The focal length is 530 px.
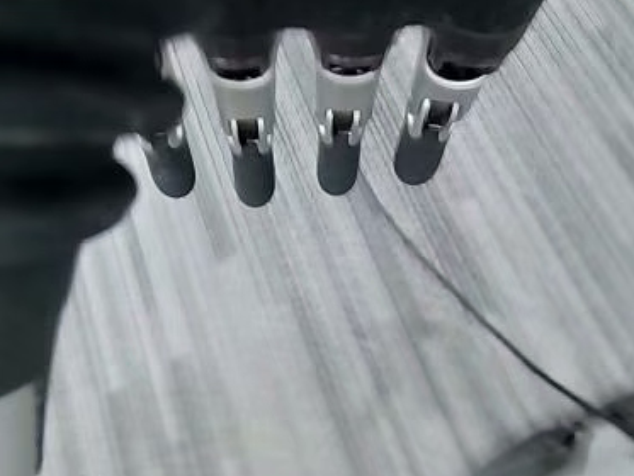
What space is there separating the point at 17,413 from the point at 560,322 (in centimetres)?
65.1

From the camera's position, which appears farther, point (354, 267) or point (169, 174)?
point (354, 267)

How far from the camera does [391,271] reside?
26.40 inches

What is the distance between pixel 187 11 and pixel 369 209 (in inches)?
25.25

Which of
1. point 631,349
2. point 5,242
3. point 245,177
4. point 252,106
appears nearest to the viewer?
point 5,242

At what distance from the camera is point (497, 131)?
0.717 meters

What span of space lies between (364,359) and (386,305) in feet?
0.232

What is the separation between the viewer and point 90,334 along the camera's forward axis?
2.271ft

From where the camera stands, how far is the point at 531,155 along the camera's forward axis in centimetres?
70.4

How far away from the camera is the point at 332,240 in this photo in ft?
2.272

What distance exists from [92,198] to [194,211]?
0.695 meters

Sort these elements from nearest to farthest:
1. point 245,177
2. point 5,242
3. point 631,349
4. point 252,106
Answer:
point 5,242 < point 252,106 < point 245,177 < point 631,349

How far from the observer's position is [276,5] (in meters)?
0.088

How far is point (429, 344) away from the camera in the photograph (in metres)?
0.637

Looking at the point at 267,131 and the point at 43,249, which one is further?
the point at 267,131

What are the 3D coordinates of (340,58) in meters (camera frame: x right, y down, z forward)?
(0.005, -0.044, 0.142)

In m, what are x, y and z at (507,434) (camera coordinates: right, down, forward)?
(0.203, 0.212, 0.593)

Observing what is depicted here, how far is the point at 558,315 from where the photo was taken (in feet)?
2.077

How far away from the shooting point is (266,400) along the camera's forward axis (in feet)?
2.086

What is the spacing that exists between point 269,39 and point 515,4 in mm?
50

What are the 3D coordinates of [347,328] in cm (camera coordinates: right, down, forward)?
(3.6, 11.0, 65.3)

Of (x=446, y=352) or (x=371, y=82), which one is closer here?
(x=371, y=82)

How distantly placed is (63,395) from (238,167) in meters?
0.625
